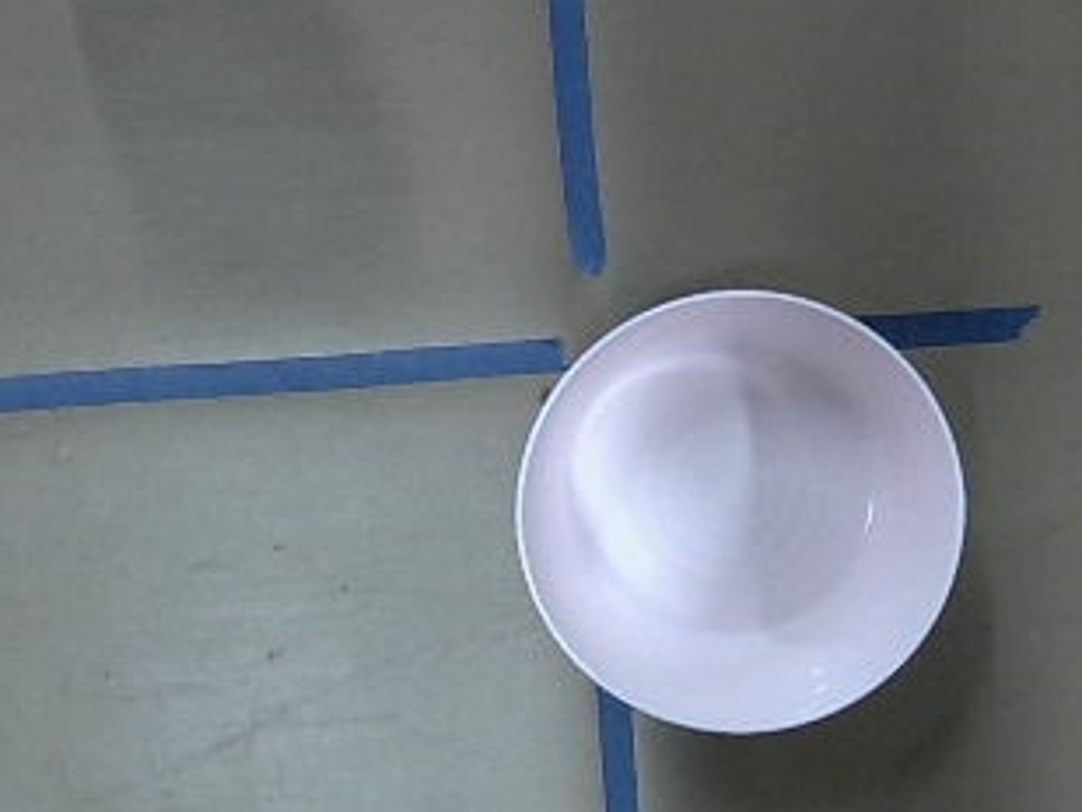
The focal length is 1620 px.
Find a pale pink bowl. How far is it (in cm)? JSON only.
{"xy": [744, 516], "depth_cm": 47.3}
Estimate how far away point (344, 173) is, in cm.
46.4
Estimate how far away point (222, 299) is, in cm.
46.9
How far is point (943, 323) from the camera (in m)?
0.47
